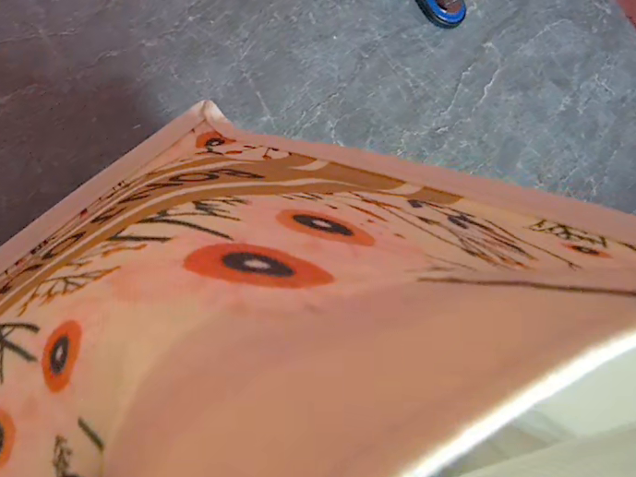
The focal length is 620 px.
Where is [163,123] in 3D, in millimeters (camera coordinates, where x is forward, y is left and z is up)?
(450, 112, 79)

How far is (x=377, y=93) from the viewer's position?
1.823ft

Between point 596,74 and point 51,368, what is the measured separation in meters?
0.654

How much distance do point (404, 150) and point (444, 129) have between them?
0.156ft

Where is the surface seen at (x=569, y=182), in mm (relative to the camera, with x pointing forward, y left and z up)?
(630, -198, 50)

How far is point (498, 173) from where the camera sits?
594 millimetres

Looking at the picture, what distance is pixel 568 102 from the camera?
656 mm

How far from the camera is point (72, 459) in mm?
111

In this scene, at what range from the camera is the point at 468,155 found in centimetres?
58.4

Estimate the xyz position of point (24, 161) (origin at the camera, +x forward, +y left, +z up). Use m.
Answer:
(0.389, 0.196, 0.046)

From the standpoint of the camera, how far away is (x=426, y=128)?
571 millimetres

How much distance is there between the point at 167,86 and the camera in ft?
1.504

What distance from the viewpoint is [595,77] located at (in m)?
0.684

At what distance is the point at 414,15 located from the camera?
23.52 inches
